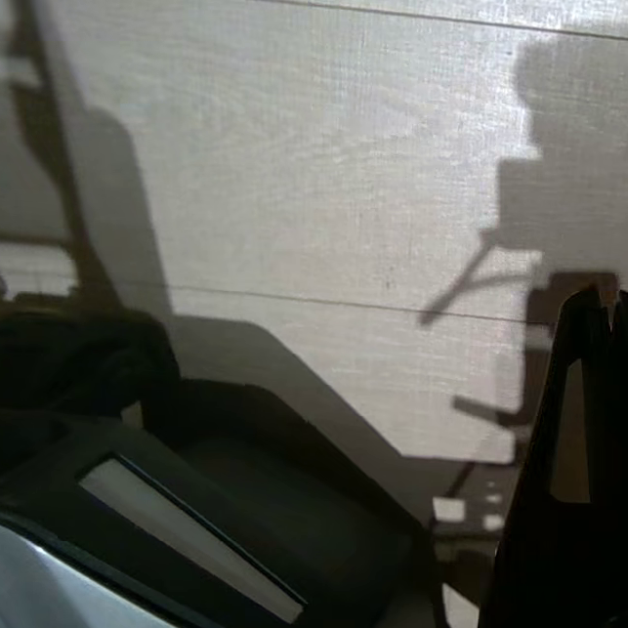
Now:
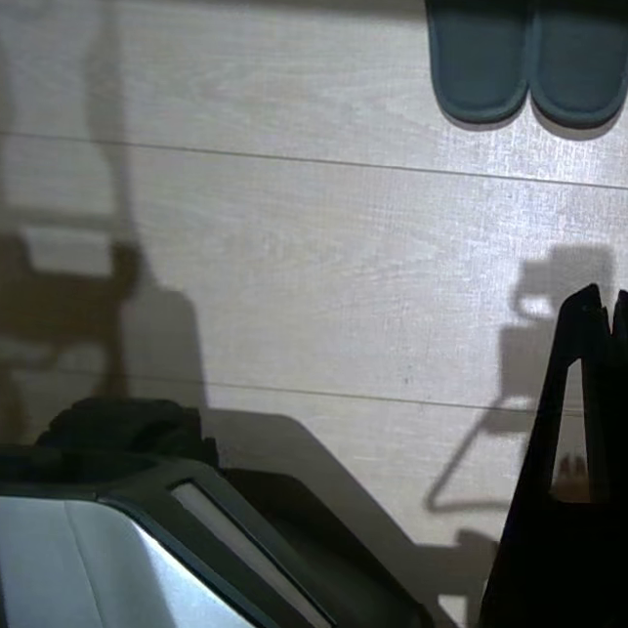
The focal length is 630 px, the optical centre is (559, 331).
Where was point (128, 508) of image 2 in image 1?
[16, 521]
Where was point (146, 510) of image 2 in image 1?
[40, 521]
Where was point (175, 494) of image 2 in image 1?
[86, 483]
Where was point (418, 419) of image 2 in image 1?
[403, 329]
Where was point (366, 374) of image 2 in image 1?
[339, 277]
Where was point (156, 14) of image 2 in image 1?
out of view
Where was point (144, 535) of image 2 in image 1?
[42, 552]
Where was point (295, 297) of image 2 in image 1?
[243, 182]
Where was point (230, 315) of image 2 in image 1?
[168, 204]
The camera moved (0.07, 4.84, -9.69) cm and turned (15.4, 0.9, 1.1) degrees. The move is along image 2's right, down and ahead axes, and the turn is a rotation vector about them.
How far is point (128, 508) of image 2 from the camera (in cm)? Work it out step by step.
In image 1: (16, 521)
Lens distortion: too large to triangulate
Depth ≈ 30.0 cm
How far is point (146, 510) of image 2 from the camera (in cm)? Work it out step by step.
In image 1: (40, 521)
Lens distortion: too large to triangulate
Depth ≈ 30.5 cm
